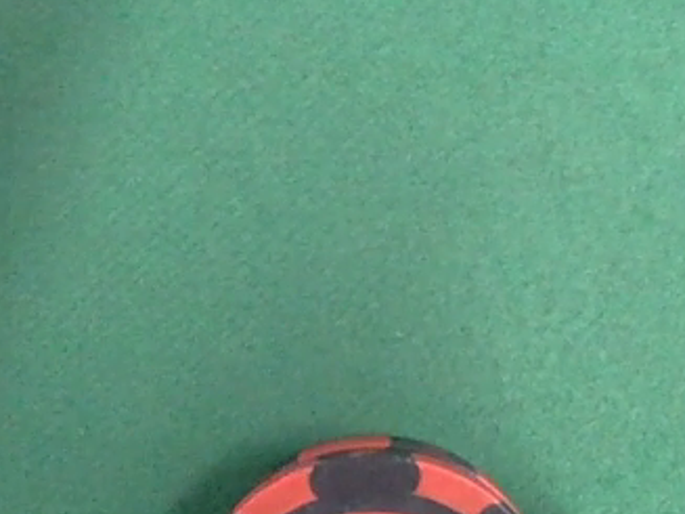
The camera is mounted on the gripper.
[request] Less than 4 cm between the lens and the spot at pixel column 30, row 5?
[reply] no
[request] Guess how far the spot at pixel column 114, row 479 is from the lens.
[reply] 9.3 cm
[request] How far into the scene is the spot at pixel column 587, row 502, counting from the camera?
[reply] 9.2 cm
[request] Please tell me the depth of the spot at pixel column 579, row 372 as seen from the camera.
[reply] 9.2 cm
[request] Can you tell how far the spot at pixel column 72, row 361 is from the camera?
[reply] 9.2 cm
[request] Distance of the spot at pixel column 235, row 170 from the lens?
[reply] 9.1 cm
